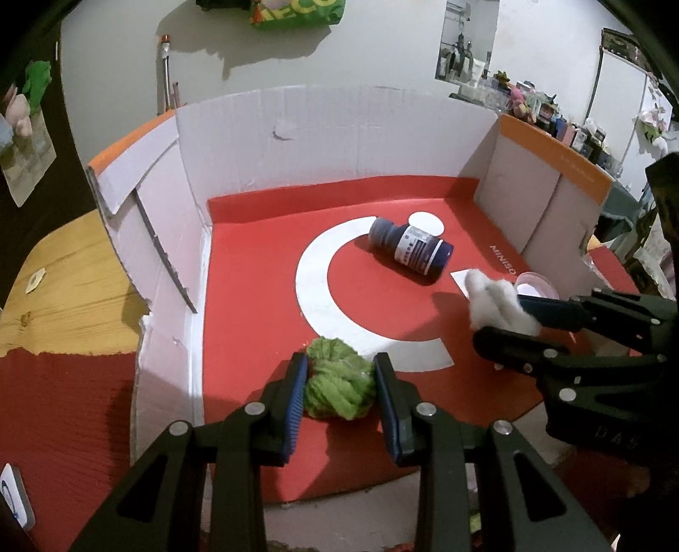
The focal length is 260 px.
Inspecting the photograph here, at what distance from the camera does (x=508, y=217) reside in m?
0.204

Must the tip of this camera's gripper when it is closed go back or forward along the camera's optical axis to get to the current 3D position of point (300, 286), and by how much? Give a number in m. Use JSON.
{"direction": "forward", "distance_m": 0.033}

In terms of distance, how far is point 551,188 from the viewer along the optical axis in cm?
14.5

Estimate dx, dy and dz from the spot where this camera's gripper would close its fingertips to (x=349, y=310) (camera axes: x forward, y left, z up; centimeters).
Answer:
(2.4, -0.5, 2.6)

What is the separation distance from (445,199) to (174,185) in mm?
236

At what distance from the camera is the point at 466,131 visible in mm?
181

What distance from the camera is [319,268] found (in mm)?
174

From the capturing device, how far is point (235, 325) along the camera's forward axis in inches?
5.65

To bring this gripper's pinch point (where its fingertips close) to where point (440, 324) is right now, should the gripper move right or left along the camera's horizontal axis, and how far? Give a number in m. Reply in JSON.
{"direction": "right", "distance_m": 0.062}

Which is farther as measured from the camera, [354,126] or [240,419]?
[354,126]

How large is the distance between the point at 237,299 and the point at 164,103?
3.784ft

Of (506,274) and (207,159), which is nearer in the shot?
(207,159)

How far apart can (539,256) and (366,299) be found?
0.534 feet

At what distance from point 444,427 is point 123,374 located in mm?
179

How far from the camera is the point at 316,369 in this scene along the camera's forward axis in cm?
10.6

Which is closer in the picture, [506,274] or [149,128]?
[149,128]

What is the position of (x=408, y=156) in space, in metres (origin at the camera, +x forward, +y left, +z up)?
(0.196, -0.058, 0.118)

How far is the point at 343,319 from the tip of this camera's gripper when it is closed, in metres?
0.028

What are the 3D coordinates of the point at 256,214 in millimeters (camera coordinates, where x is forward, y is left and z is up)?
(198, 68, 66)

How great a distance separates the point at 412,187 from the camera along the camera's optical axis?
219 millimetres

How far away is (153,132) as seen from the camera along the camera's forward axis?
3.55 inches

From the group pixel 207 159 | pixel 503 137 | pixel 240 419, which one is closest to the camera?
pixel 240 419

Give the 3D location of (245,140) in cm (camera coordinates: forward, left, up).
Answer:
(15.4, 6.8, 11.0)

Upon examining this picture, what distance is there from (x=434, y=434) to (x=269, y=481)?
0.249ft

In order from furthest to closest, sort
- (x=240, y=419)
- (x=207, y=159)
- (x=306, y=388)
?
(x=207, y=159) > (x=306, y=388) > (x=240, y=419)

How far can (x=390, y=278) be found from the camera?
17.2 centimetres

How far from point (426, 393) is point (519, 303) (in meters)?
0.086
